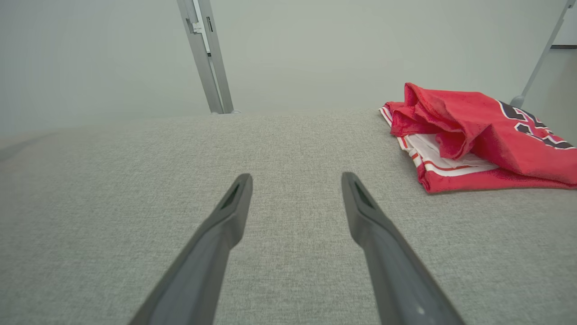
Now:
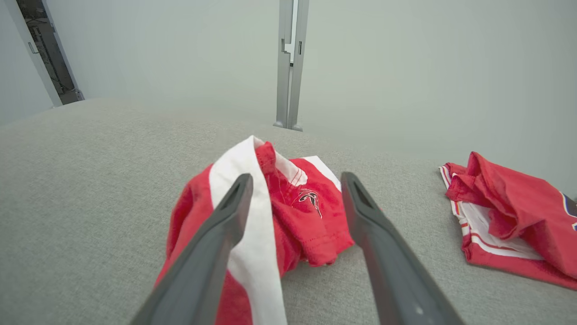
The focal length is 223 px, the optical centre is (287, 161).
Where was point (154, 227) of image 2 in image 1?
[54, 276]
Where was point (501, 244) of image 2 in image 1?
[455, 165]
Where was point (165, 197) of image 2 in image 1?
[65, 233]
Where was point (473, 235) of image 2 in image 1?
[426, 164]
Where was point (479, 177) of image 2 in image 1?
[418, 104]
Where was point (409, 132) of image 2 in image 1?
[346, 88]
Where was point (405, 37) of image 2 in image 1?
out of view
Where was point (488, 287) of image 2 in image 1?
[454, 212]
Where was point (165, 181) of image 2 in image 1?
[64, 214]
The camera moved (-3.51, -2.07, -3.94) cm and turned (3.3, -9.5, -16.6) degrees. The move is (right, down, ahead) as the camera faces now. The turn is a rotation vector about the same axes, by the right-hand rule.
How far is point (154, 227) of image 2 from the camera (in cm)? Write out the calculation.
Match in image 1: (54, 276)
Lens distortion: too large to triangulate
Estimated depth ≈ 23.0 cm
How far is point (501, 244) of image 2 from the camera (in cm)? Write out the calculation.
Match in image 1: (455, 165)
Lens distortion: too large to triangulate
Estimated depth ≈ 23.0 cm
